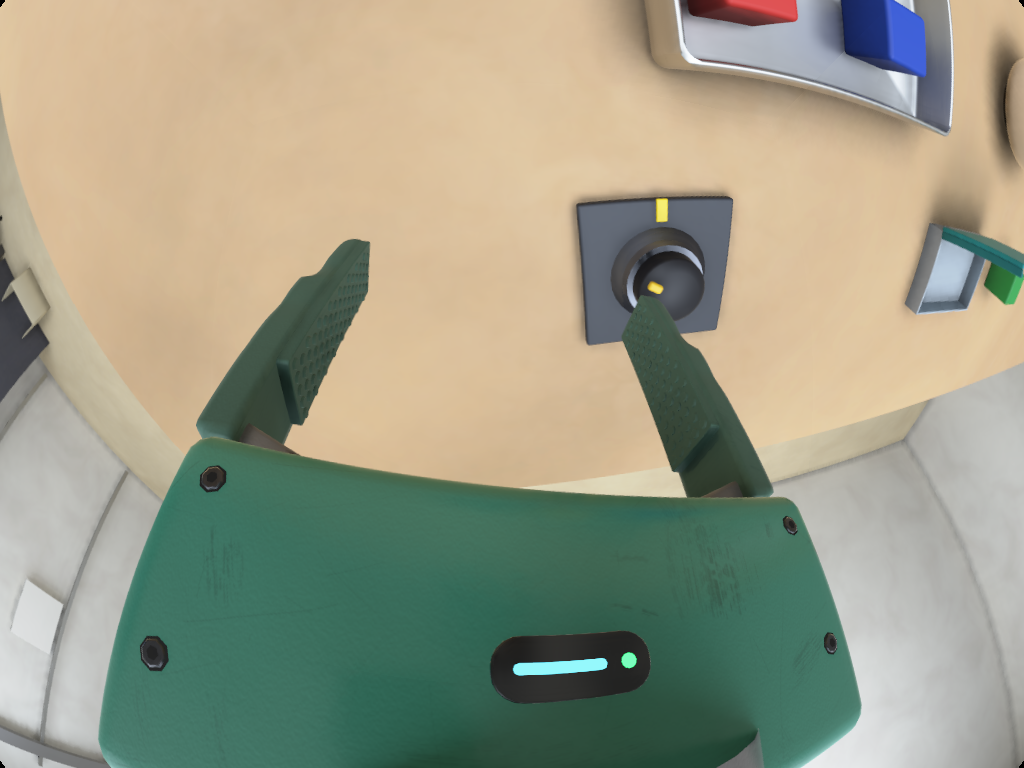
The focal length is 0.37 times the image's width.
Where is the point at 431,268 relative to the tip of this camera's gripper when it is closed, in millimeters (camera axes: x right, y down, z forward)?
(-53, -43, 108)

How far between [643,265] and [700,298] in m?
0.04

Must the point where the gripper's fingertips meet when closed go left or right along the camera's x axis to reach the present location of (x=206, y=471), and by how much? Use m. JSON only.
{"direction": "left", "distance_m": 0.038}

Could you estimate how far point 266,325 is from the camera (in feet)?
0.26

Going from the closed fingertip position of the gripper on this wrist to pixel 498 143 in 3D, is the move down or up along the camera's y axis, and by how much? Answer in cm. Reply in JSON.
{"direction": "up", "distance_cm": 10.6}

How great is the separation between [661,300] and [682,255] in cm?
3.3

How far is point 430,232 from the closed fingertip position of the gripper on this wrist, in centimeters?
12.1

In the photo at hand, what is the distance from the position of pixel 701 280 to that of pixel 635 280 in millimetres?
44

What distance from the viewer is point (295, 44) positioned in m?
0.14

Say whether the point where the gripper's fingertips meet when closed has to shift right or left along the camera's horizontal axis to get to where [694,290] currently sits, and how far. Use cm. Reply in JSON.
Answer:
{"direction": "right", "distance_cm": 11.8}

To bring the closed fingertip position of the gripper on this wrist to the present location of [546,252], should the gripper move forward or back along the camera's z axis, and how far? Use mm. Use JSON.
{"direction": "forward", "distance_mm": 103}

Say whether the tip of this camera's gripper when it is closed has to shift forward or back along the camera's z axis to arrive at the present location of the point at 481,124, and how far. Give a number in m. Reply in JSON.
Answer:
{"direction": "forward", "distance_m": 0.045}

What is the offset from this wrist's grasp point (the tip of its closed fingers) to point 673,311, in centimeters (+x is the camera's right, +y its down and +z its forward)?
(10.7, -1.1, 8.9)

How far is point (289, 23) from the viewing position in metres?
0.13

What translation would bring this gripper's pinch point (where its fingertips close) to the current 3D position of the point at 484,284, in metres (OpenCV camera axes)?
(-0.017, -0.033, 0.118)

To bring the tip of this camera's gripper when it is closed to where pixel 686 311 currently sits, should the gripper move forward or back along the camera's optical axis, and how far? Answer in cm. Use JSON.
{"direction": "forward", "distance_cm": 8.9}

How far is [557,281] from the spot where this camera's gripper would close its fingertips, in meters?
0.13

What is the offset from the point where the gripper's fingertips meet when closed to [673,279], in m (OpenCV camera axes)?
(0.102, -0.028, 0.073)

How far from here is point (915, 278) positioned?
0.757 feet

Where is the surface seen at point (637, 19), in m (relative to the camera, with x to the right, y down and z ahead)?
(0.071, -0.207, 0.139)
